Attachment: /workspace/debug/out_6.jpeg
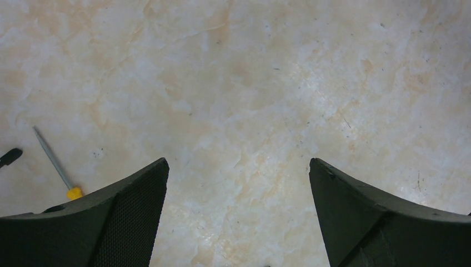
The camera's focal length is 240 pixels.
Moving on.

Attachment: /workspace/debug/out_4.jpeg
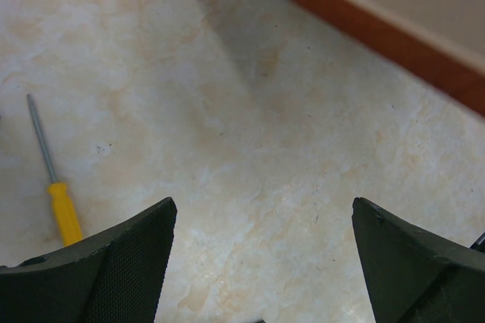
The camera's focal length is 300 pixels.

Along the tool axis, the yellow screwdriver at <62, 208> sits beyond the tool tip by 78 millimeters.
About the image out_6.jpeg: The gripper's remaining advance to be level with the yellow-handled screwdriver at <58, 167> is 84 millimeters.
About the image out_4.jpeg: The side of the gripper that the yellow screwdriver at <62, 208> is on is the left.
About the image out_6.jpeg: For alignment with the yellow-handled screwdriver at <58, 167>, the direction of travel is left.
